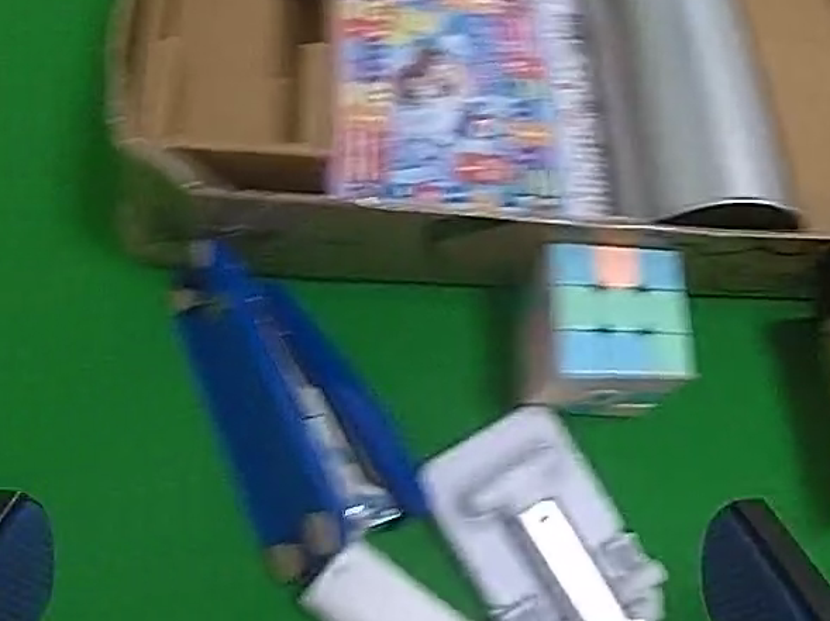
> Not the length, the width: how wide is the blue stapler at [317, 459]? (in metres)
It's about 0.055 m across.
> I need the actual distance from the blue stapler at [317, 459] to the pastel puzzle cube at [608, 313], not the on-screen one. (in metres)
Around 0.118 m.
> real length of the blue stapler at [317, 459]? (in metres)
Approximately 0.121 m.
> Work out how far the blue stapler at [317, 459] is from the camera's viewpoint. (in metres)
0.290 m or so.
